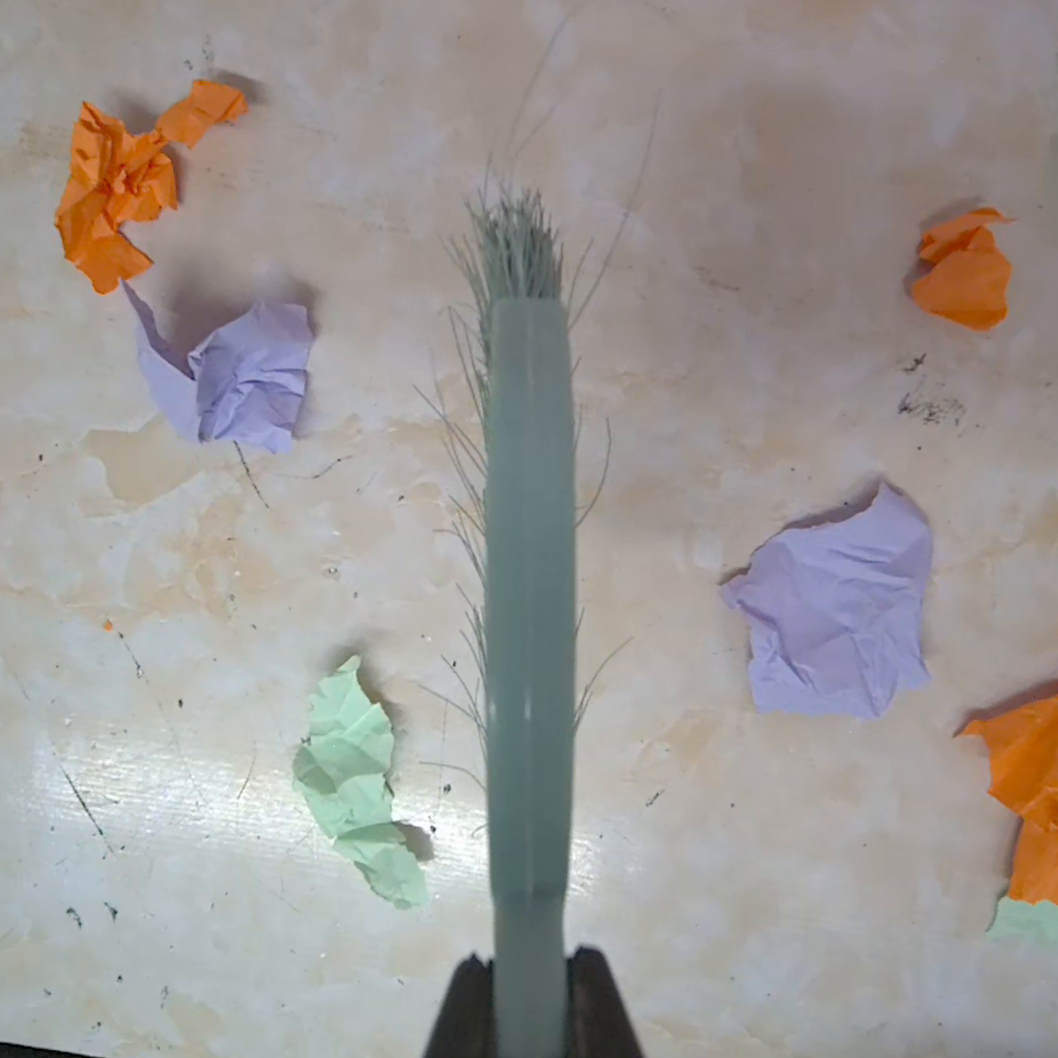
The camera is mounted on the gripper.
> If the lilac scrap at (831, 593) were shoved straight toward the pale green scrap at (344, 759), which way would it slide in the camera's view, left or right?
left
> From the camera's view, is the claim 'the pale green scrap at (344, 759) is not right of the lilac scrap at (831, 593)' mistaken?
no
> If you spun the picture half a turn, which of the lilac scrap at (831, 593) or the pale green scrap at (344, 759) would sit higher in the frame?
the pale green scrap
